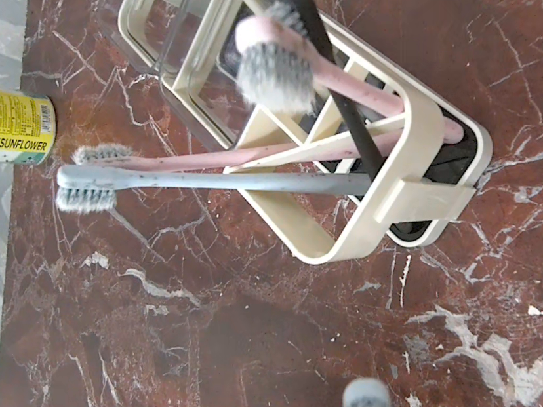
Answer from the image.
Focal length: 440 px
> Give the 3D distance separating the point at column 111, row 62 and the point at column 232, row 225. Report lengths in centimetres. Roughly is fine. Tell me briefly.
About 24 cm apart.
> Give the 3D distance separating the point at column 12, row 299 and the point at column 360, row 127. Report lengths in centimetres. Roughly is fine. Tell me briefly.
About 63 cm apart.
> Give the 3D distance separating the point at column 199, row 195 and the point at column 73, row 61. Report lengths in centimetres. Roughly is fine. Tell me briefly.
About 26 cm apart.
